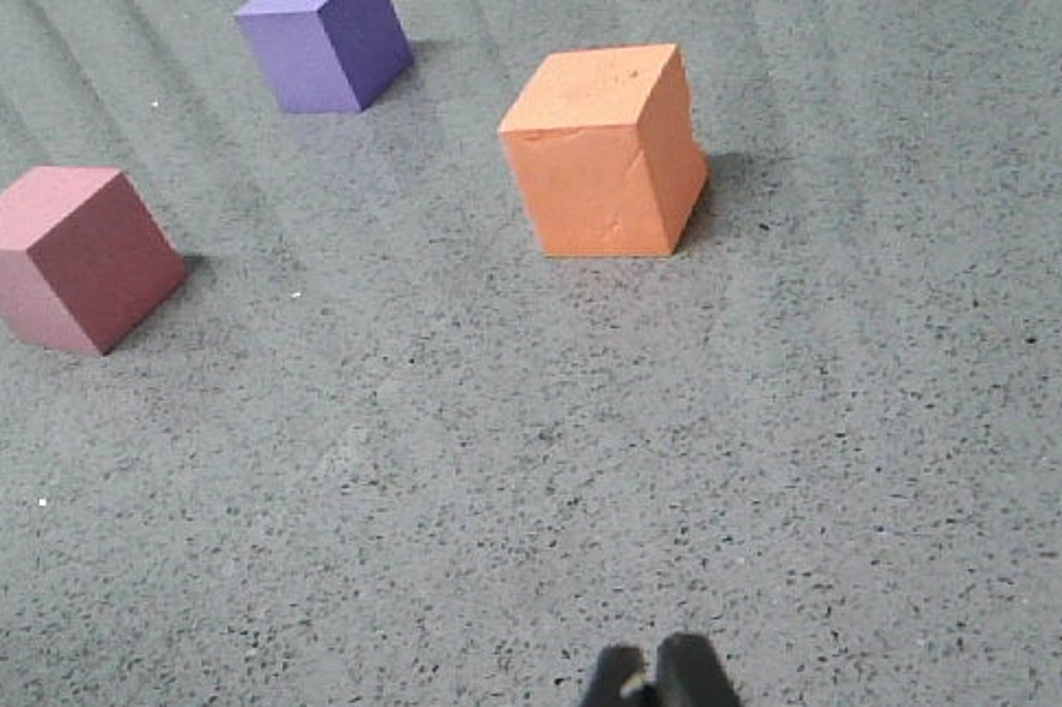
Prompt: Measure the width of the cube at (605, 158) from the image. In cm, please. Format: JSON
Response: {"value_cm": 8.0}

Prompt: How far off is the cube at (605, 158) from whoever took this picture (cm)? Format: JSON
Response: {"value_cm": 41.8}

